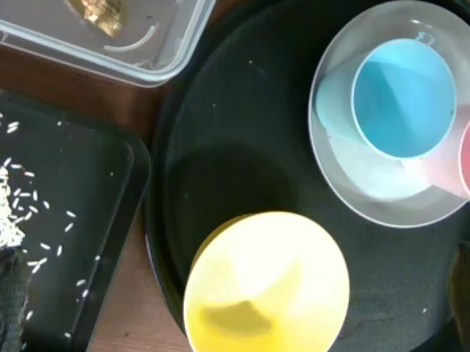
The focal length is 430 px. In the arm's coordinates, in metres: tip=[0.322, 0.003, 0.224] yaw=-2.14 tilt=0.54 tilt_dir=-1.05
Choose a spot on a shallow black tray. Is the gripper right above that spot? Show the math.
Shallow black tray: at (235, 163)
Spot straight below the gripper: (159, 166)
Offset right in the picture ≈ 0.059 m
Offset up in the picture ≈ 0.000 m
Picture right, in the arm's axes = (cos(yaw), sin(yaw)) = (cos(-2.14), sin(-2.14)) = (-0.539, -0.842)
Picture up, in the arm's axes = (-sin(yaw), cos(yaw)) = (0.842, -0.539)
Move = offset right × picture right + offset up × picture up = 0.059 × (-0.539, -0.842) + 0.000 × (0.842, -0.539) = (-0.032, -0.050) m
New position = tip + move = (0.322, 0.003) + (-0.032, -0.050) = (0.290, -0.047) m
Length of the move = √((-0.032)² + (-0.050)²) = 0.059 m
Lined up (within 0.02 m)? 0.059 ≥ 0.02, so no
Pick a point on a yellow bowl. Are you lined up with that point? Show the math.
Yellow bowl: at (266, 286)
Spot straight below the gripper: (159, 166)
Offset right in the picture ≈ 0.086 m
Offset up in the picture ≈ -0.097 m
Picture right, in the arm's axes = (cos(yaw), sin(yaw)) = (cos(-2.14), sin(-2.14)) = (-0.539, -0.842)
Picture up, in the arm's axes = (-sin(yaw), cos(yaw)) = (0.842, -0.539)
Move = offset right × picture right + offset up × picture up = 0.086 × (-0.539, -0.842) + (-0.097) × (0.842, -0.539) = (-0.128, -0.020) m
New position = tip + move = (0.322, 0.003) + (-0.128, -0.020) = (0.194, -0.017) m
Length of the move = √((-0.128)² + (-0.020)²) = 0.130 m
Lined up (within 0.02 m)? 0.130 ≥ 0.02, so no
